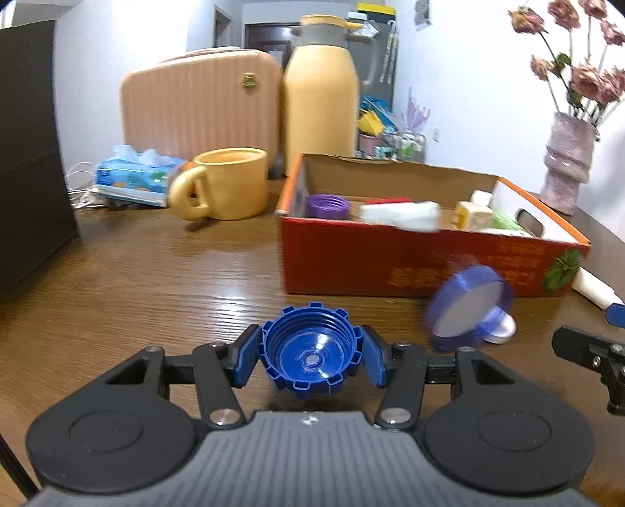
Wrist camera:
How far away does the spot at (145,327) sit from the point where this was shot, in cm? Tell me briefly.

Measured from the camera, the spot at (145,327) is 20.1 centimeters away.

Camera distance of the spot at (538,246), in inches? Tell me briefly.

From where the picture was taken, the spot at (538,246) is about 8.1 inches away.

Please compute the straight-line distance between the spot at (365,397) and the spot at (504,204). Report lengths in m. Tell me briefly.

The Euclidean distance from the spot at (365,397) to the spot at (504,204) measures 0.383 meters.

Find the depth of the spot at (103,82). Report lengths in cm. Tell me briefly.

From where the picture was taken, the spot at (103,82) is about 196.4 centimeters away.

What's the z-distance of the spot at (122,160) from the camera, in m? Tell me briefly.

The spot at (122,160) appears at a camera distance of 0.373 meters.

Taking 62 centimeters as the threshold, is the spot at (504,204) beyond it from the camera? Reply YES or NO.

NO.

